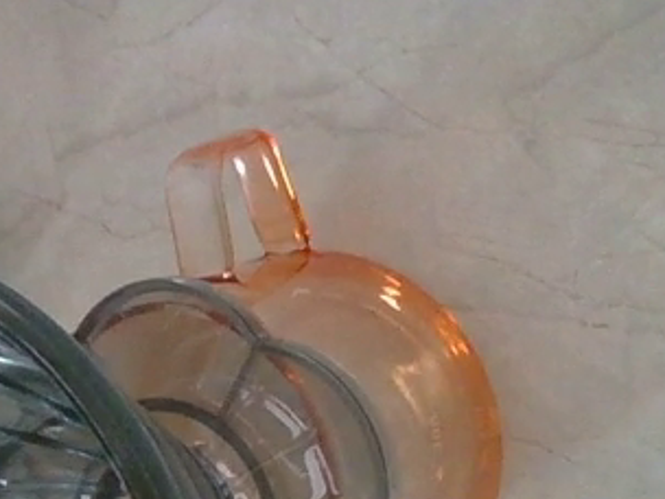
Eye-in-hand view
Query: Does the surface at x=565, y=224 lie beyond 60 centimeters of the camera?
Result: No.
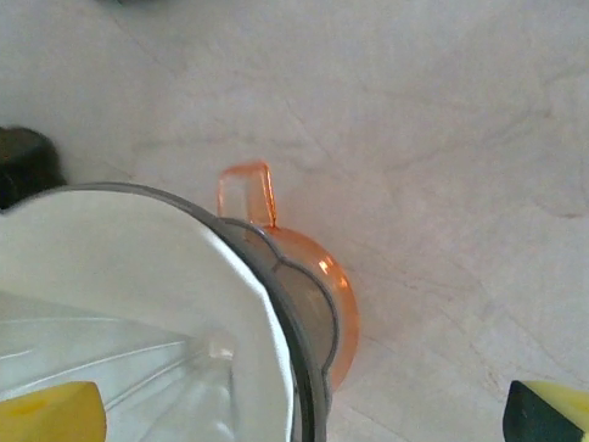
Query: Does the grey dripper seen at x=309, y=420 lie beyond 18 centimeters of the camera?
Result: No.
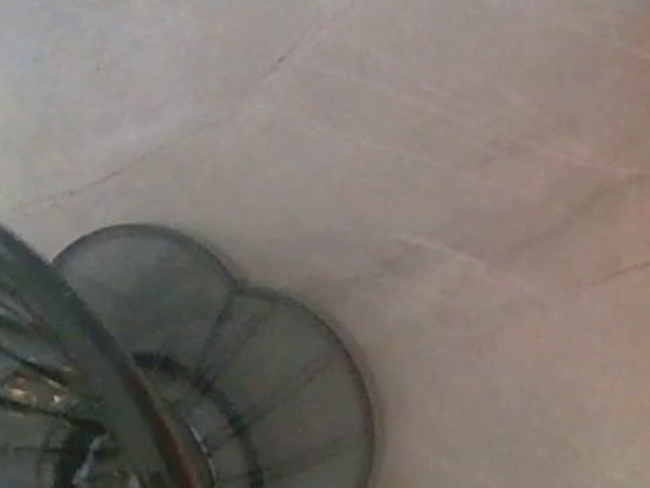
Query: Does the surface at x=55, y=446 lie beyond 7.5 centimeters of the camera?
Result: Yes.
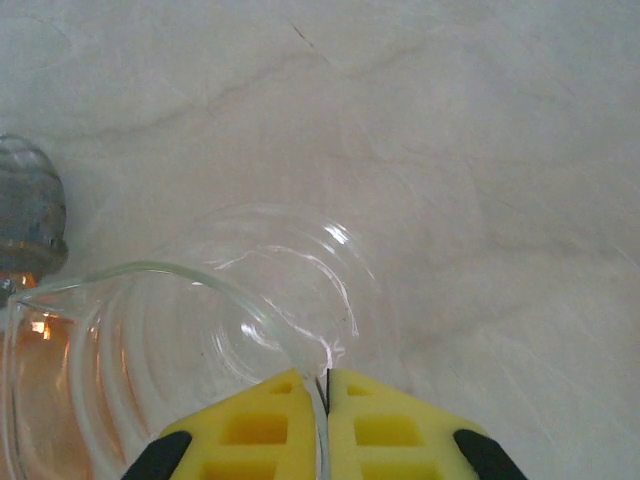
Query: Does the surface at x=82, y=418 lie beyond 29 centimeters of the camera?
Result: No.
